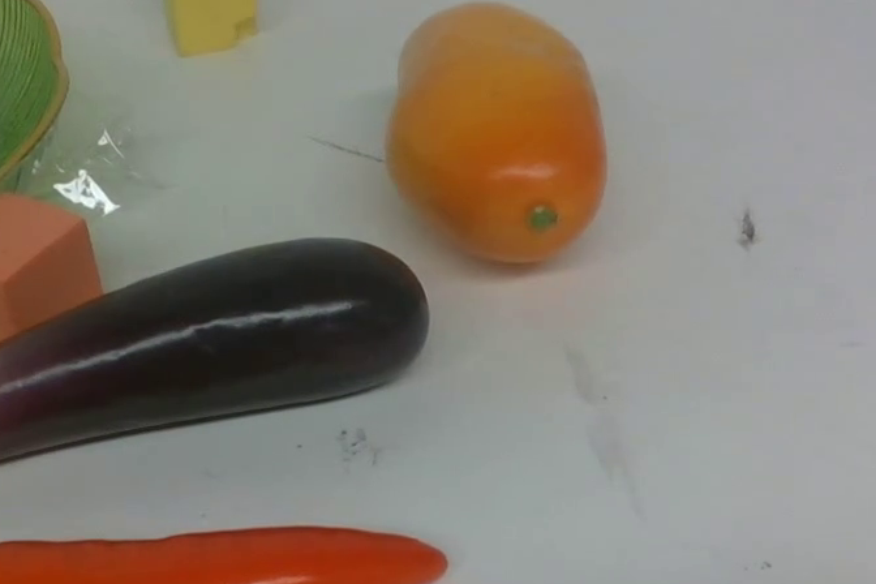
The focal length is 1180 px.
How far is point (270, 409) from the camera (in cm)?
33.3
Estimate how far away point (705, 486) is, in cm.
30.2
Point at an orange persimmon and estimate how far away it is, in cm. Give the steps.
Pixel: (496, 159)
Edges: (391, 114), (605, 150)
Size in pixels = √((605 − 391)² + (150 − 114)²) = 217 px
Real size ≈ 6.6 cm
Distance from the camera = focal length × real size ÷ size in pixels = 1180 × 6.6 ÷ 217 = 35.9 cm
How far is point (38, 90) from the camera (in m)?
0.414
